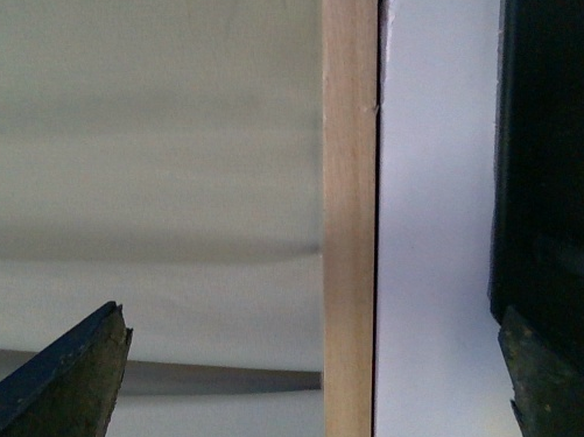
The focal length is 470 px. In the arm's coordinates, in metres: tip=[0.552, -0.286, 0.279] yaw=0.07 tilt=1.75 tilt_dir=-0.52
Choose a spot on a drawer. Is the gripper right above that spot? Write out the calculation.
Drawer: at (436, 244)
Going straight down, the gripper lands at: (364, 313)
Error right in the image: about 0.001 m
Error up in the image: about -0.015 m (measured parallel to the ground, though from here the point appears above the landing spot)
Image right, in the arm's axes = (cos(yaw), sin(yaw)) = (cos(0.07), sin(0.07)) = (0.998, 0.070)
Image up, in the arm's axes = (-sin(yaw), cos(yaw)) = (-0.070, 0.998)
Move = error right * image right + error up * image up = 0.001 * (0.998, 0.070) + (-0.015) * (-0.070, 0.998) = (0.002, -0.015) m
New position = tip + move = (0.552, -0.286) + (0.002, -0.015) = (0.554, -0.301) m
Length of the move = sqrt(0.002^2 + (-0.015)^2) = 0.015 m
Lined up (within 0.02 m)? 0.015 < 0.02, so yes
